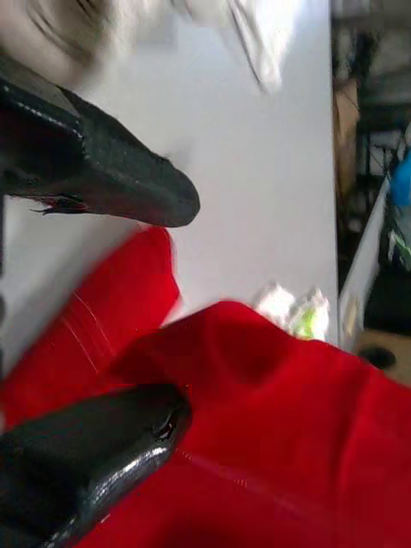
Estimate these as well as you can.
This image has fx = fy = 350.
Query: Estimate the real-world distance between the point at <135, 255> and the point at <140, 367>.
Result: roughly 6.5 in
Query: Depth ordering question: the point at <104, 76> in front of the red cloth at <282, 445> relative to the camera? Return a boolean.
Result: false
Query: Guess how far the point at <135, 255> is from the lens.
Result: roughly 10.0 in
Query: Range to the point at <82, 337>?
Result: roughly 8.7 in
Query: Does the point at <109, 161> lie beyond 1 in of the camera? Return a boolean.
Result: true
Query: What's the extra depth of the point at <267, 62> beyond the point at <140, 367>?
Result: roughly 11.5 in
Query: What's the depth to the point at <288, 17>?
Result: roughly 16.2 in
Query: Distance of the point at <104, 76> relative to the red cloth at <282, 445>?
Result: roughly 8.9 in
